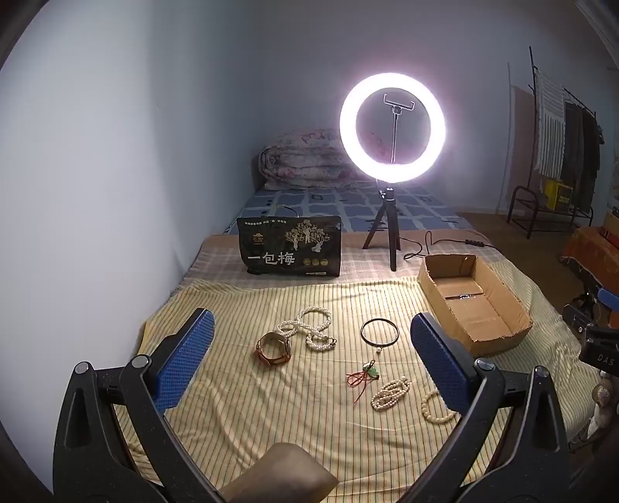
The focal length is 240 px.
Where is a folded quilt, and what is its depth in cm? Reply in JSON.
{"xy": [306, 159], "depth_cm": 123.1}
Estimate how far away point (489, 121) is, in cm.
145.3
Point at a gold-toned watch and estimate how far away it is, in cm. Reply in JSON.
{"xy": [273, 348], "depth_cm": 37.6}
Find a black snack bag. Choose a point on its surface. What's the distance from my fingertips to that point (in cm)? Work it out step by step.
Where the fingertips would meet: pixel (309, 306), depth ~ 13.1 cm
Black snack bag: pixel (290, 248), depth ~ 54.3 cm
Forward = object depth - fingertip depth = 54.3 - 13.1 = 41.2 cm
Right of the fingertips ~ -4.4 cm
Down from the fingertips ~ -2.6 cm
Straight-line distance = sqrt(forward**2 + right**2 + down**2) = sqrt(41.2**2 + (-4.4)**2 + (-2.6)**2) = 41.5 cm
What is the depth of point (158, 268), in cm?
45.9
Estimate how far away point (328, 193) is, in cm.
121.8
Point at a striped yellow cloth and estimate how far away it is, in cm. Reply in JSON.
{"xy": [294, 418], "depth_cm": 26.5}
